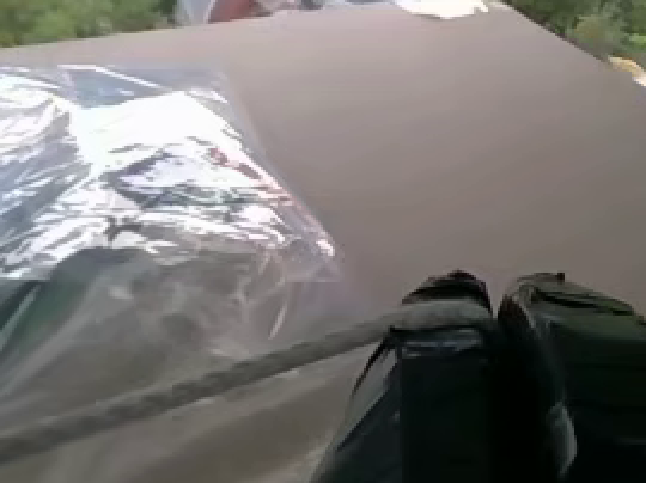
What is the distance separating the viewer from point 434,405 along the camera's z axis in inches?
2.81

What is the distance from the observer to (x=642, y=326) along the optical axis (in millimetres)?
81

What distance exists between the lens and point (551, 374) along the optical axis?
71mm

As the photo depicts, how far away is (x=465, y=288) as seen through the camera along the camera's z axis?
0.099m

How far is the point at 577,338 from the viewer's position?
3.01 inches

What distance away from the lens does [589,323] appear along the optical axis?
8.0 centimetres
